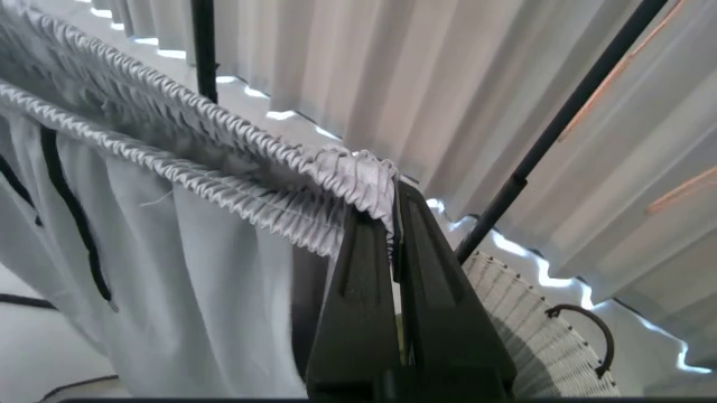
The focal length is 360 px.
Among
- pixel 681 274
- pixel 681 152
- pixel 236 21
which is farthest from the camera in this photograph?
pixel 236 21

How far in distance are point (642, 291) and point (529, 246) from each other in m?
0.424

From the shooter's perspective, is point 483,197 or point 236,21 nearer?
point 483,197

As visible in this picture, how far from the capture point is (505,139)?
1220 mm

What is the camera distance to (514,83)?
1145mm

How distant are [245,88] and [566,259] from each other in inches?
64.22

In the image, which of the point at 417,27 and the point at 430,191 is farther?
the point at 430,191

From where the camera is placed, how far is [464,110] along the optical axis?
4.147 ft

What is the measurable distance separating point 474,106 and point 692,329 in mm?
1165

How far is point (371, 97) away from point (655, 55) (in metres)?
0.900

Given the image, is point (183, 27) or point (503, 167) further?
point (183, 27)

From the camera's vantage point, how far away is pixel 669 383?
118.5 cm

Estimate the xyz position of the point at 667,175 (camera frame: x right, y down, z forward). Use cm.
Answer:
(91.7, -8.0, 104.6)

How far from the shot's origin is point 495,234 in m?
1.512

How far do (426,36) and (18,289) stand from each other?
142.5 cm

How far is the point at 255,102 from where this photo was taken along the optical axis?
176.6 centimetres

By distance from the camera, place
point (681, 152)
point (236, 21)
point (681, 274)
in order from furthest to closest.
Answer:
point (236, 21), point (681, 274), point (681, 152)

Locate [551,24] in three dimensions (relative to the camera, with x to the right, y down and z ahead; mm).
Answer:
(558, -507, 1015)

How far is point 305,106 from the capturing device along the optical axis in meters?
1.731

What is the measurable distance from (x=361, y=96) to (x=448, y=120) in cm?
35.9

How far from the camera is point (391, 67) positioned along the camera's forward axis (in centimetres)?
137.7

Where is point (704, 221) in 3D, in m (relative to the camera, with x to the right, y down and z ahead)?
(1.062, 0.058, 1.083)

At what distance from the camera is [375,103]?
4.889 feet
